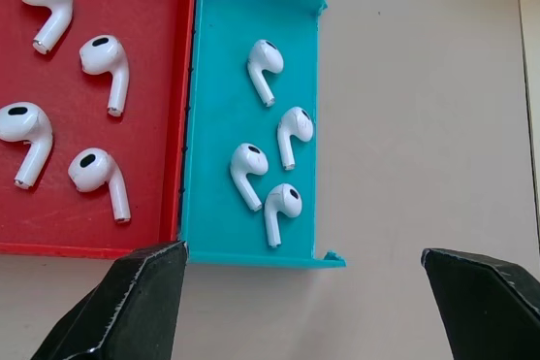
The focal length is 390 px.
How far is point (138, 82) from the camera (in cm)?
16.5
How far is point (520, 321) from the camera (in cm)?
6.7
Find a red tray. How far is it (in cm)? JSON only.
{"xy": [48, 218], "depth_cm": 14.3}
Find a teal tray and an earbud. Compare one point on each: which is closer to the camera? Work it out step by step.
Teal tray: at (228, 115), depth ~ 18.4 cm
Earbud: at (18, 121), depth ~ 13.4 cm
Depths: 13.4 < 18.4
Answer: earbud
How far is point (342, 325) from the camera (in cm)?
19.5
